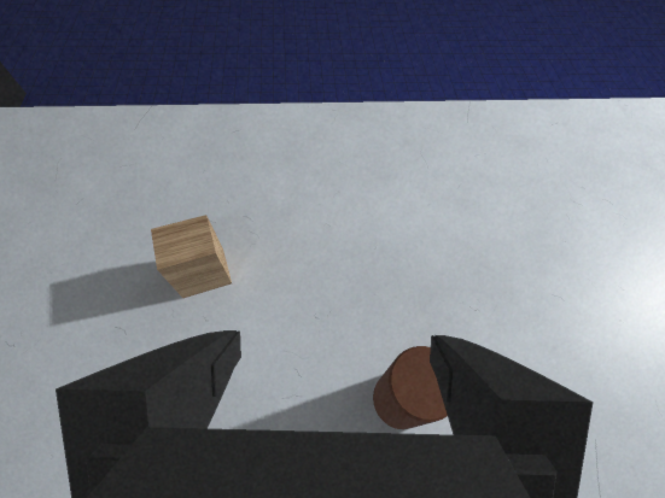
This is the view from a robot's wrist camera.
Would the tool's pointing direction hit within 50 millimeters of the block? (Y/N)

N

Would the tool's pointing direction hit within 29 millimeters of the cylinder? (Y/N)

N

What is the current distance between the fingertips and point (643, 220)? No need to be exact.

Approximately 412 millimeters

